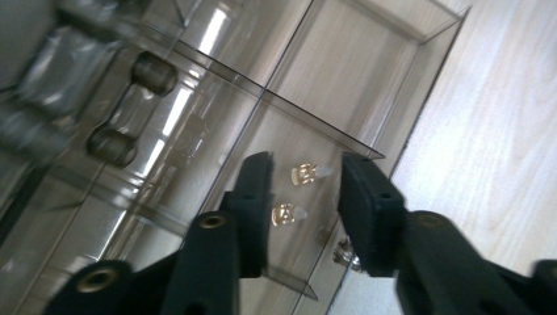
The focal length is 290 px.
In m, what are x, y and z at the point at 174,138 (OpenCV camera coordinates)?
(-0.049, -0.009, 0.135)

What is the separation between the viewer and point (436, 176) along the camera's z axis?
0.510ft

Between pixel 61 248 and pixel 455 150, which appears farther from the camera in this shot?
pixel 455 150

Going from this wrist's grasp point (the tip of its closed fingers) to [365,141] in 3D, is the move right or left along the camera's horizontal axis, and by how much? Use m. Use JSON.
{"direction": "right", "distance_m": 0.036}

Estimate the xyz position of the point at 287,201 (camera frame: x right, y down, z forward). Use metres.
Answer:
(0.004, 0.022, 0.142)

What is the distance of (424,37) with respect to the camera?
15.8 centimetres

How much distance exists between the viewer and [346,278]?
14.5 cm

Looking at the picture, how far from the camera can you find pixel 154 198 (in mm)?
132

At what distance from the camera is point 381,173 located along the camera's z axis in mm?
86

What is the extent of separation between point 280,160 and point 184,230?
5.6cm

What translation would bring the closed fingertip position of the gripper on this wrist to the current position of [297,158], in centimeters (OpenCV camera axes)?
(0.0, -0.7, 3.1)

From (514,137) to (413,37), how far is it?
83 millimetres

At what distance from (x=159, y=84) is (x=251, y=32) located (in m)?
0.074

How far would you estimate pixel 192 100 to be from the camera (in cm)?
13.7

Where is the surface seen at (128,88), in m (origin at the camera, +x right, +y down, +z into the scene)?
(-0.044, -0.020, 0.083)

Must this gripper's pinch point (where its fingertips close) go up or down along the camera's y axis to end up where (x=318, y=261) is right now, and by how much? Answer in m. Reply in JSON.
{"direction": "down", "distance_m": 0.045}

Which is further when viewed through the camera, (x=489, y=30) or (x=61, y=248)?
(x=489, y=30)

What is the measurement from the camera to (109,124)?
0.083m

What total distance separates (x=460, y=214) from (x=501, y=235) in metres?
0.028

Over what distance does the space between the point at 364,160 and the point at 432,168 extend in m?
0.083

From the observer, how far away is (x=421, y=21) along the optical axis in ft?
0.518

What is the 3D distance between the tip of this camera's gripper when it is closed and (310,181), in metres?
0.032

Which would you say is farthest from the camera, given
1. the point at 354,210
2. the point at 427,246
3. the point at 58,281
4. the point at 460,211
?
the point at 460,211

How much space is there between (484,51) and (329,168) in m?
0.116

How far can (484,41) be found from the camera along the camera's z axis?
0.164 metres

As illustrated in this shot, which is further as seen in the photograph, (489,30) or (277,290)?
(489,30)

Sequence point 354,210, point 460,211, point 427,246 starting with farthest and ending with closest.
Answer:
point 460,211, point 354,210, point 427,246
